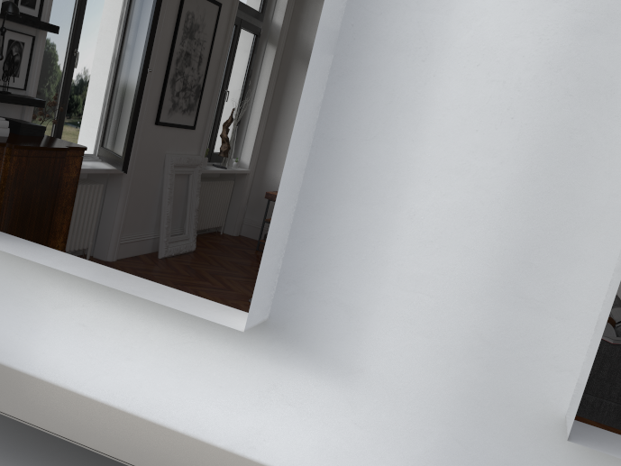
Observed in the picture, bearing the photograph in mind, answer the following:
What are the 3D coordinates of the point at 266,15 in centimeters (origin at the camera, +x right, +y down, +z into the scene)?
(-57, -276, 1029)

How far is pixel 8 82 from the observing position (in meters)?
5.41

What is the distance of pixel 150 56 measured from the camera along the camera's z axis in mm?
6647

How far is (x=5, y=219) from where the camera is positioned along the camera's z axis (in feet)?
15.5

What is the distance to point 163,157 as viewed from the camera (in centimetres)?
804

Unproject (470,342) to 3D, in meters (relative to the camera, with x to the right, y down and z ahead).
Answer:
(0.64, 0.45, 3.25)

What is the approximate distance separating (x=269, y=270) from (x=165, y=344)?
697mm

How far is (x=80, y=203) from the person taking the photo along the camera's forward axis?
7.01 meters

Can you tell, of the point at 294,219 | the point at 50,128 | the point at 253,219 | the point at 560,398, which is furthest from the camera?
the point at 253,219

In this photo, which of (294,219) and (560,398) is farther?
(294,219)

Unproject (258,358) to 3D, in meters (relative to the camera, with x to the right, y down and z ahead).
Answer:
(-0.23, 0.55, 3.51)

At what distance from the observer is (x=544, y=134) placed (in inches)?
123

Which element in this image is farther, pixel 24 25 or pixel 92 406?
pixel 24 25

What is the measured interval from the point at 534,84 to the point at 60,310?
2.35m

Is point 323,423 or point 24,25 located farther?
point 24,25

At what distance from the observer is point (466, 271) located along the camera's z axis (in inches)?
127

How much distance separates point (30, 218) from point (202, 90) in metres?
3.81

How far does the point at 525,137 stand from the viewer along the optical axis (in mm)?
3137

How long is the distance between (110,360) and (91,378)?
5.6 inches

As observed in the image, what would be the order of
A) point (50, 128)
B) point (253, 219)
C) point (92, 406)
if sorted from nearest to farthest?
point (92, 406) → point (50, 128) → point (253, 219)

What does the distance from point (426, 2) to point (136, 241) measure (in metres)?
5.30

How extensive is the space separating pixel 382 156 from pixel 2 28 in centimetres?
303

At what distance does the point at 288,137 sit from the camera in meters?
10.6
